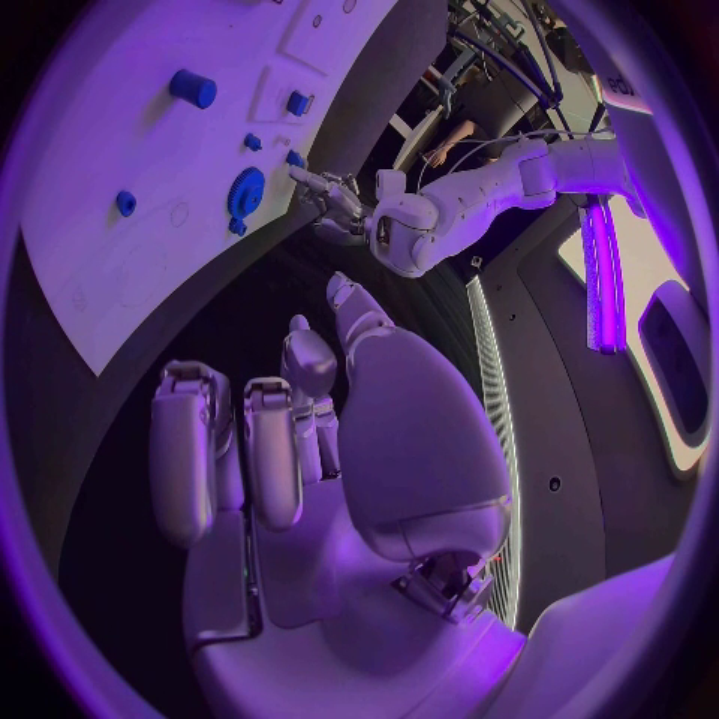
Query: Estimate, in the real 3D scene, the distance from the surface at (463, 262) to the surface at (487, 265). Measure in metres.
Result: 0.350 m.
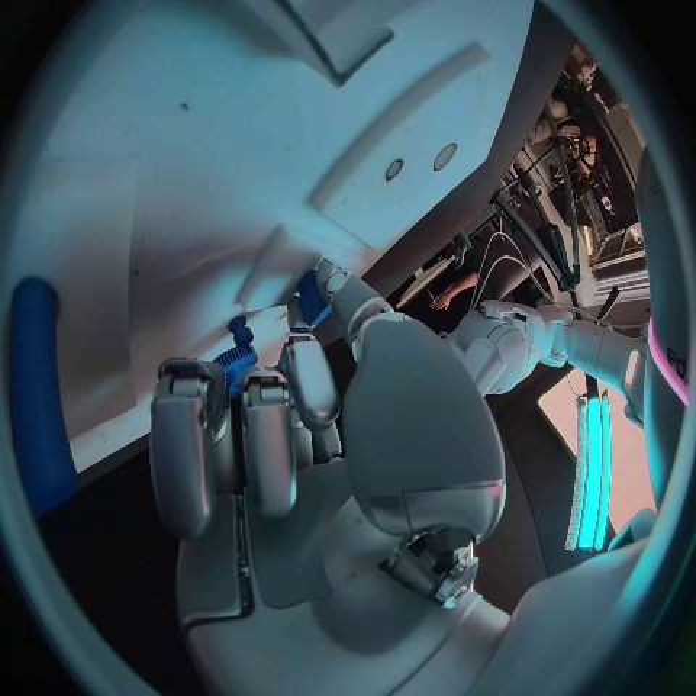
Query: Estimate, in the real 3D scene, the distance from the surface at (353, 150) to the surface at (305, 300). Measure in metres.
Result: 0.079 m.
